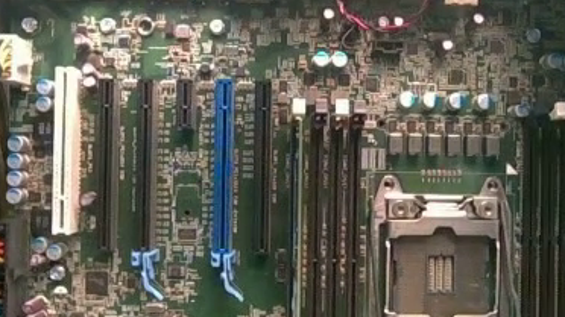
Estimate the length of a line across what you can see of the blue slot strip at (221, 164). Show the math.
True size ~ 10.9 cm
Edge pixels: (217, 81), (228, 293)
Size in pixels = sqrt((228 - 217)**2 + (293 - 81)**2) = 212 px
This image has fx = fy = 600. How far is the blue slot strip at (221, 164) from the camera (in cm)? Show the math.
Depth = focal length * true size / size in pixels = 600 * 10.9 / 212 = 30.8 cm
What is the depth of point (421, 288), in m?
0.319
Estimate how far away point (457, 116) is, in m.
0.323
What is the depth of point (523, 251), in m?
0.321
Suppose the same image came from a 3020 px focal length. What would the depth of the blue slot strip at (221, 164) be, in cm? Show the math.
Depth = focal length * true size / size in pixels = 3020 * 10.9 / 212 = 155.3 cm
